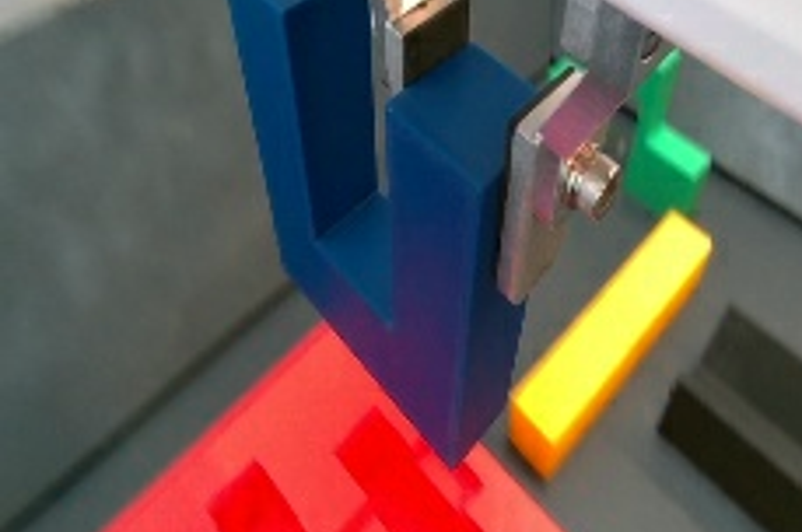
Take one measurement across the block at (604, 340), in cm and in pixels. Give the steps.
True size: about 20.4 cm
Edge pixels: (520, 449), (694, 225)
Size in the image = sqrt((694 - 520)^2 + (449 - 225)^2) = 284 px
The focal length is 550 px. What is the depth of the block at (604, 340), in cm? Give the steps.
Distance = focal length * true size / size in the image = 550 * 20.4 / 284 = 39.5 cm
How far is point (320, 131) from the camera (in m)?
0.174
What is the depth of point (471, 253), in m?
0.128
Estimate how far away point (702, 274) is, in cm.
46.5
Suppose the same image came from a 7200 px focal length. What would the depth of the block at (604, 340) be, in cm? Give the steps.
Distance = focal length * true size / size in the image = 7200 * 20.4 / 284 = 517.2 cm
